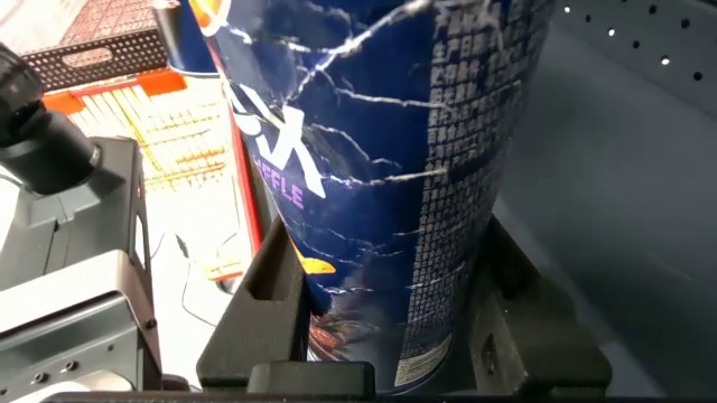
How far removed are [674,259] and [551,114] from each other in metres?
0.128

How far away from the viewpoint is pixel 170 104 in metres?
0.681

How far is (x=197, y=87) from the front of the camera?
2.182 feet

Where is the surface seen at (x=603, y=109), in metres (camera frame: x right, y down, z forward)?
(0.186, -0.070, 0.278)

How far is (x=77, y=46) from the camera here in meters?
0.576

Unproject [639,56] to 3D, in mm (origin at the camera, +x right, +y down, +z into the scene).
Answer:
(214, -110, 278)

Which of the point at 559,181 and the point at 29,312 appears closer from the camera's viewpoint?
the point at 559,181

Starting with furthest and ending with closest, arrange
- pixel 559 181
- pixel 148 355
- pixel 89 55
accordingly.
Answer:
pixel 89 55
pixel 148 355
pixel 559 181

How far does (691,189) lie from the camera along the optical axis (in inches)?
9.05

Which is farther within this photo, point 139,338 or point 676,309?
point 139,338

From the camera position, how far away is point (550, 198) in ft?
0.767

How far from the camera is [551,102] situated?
28.8cm

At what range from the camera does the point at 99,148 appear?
470 millimetres

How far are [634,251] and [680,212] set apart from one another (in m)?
0.046

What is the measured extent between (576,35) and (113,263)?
0.488 m

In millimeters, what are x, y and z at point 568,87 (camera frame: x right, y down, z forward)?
(171, -92, 297)

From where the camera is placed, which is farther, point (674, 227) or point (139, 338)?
point (139, 338)

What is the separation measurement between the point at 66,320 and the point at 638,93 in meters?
0.523

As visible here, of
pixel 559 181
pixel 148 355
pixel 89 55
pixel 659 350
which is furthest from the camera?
pixel 89 55

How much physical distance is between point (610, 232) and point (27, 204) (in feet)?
1.887

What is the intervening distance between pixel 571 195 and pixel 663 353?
9.7 cm

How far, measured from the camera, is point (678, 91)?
260 mm

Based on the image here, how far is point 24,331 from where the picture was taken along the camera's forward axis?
0.326m
